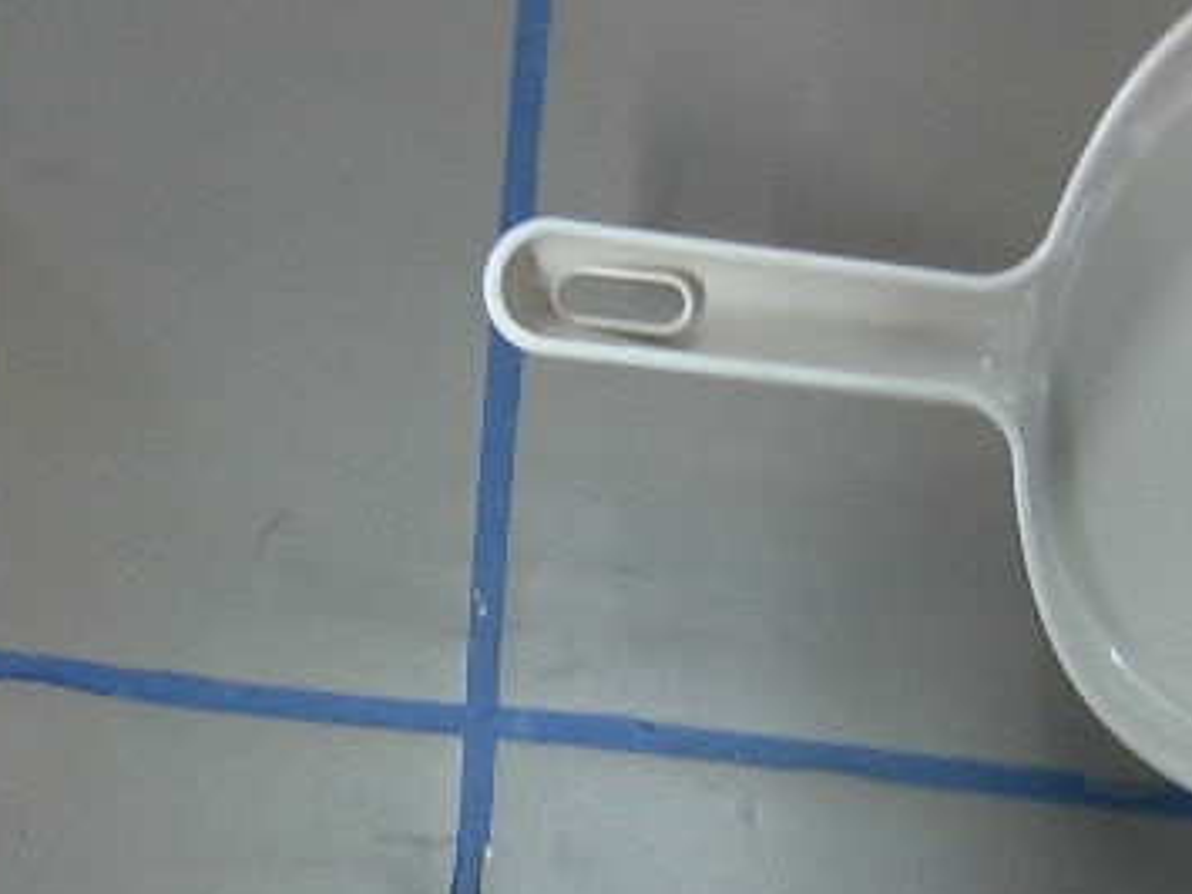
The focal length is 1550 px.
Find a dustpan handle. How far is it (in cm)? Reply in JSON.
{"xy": [596, 294], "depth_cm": 43.8}
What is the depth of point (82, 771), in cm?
45.5
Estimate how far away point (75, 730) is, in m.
0.456
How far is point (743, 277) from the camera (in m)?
0.432
